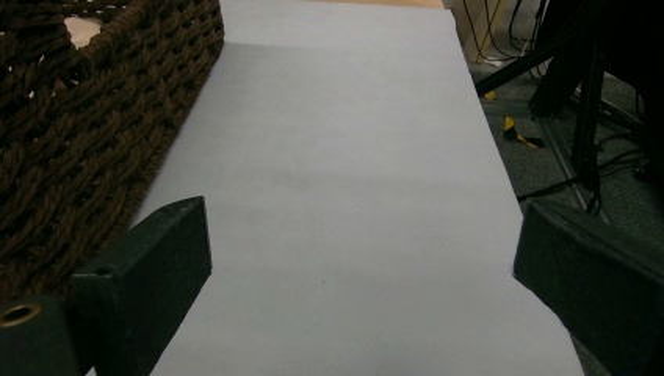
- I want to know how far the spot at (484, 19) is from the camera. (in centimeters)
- 138.4cm
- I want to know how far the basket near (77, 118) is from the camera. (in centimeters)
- 14.7cm
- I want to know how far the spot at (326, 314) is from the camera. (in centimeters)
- 15.5cm
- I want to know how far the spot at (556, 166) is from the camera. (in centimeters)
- 110.4cm
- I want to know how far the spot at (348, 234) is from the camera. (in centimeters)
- 18.4cm
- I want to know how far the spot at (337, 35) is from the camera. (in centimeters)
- 33.6cm
